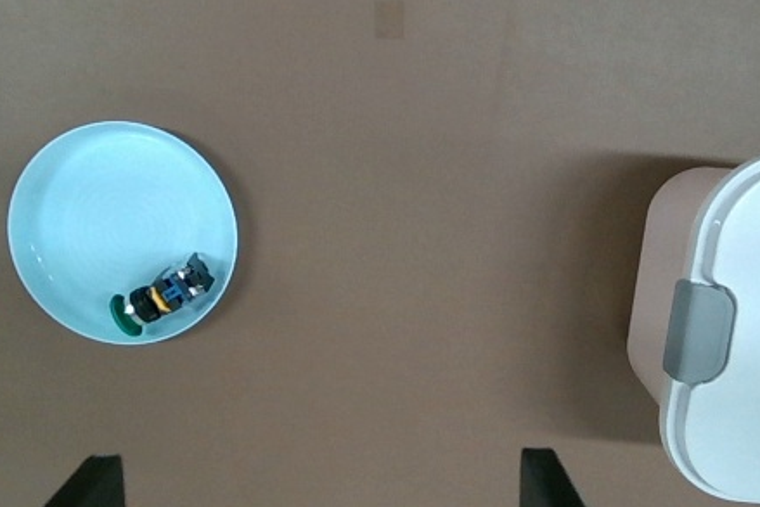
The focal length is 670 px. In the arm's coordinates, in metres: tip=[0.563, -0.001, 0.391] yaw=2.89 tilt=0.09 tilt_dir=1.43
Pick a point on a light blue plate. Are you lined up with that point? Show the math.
Light blue plate: pixel (115, 203)
Spot straight below the gripper: (351, 200)
Offset right in the image ~ -0.195 m
Offset up in the image ~ 0.003 m
Image right, in the arm's axes = (cos(yaw), sin(yaw)) = (cos(2.89), sin(2.89)) = (-0.969, 0.249)
Image up, in the arm's axes = (-sin(yaw), cos(yaw)) = (-0.249, -0.969)
Move = offset right * image right + offset up * image up = -0.195 * (-0.969, 0.249) + 0.003 * (-0.249, -0.969) = (0.188, -0.051) m
Target = tip + move = (0.563, -0.001) + (0.188, -0.051) = (0.751, -0.052) m
Distance to move = sqrt(0.188**2 + (-0.051)**2) = 0.195 m
Lined up (within 0.02 m)? 0.195 >= 0.02, so no
